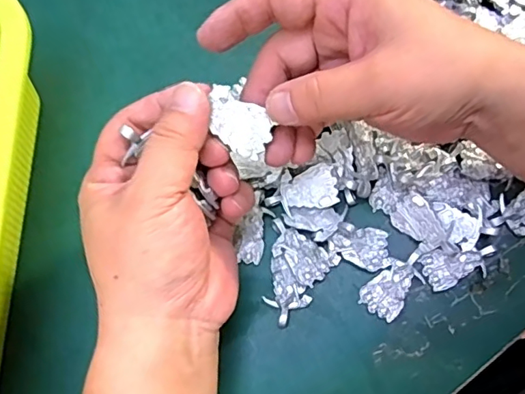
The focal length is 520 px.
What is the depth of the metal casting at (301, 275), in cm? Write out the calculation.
Opposite edges: (319, 245), (279, 326)
True span ≈ 5.1 cm
Span in pixels = sqrt((319 - 279)^2 + (326 - 245)^2) = 90 px
Depth = focal length * true span / span in pixels = 520 * 5.1 / 90 = 29.5 cm
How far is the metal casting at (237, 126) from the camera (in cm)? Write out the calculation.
Opposite edges: (211, 89), (264, 156)
True span ≈ 3.9 cm
Span in pixels = sqrt((264 - 211)^2 + (156 - 89)^2) = 85 px
Depth = focal length * true span / span in pixels = 520 * 3.9 / 85 = 23.9 cm
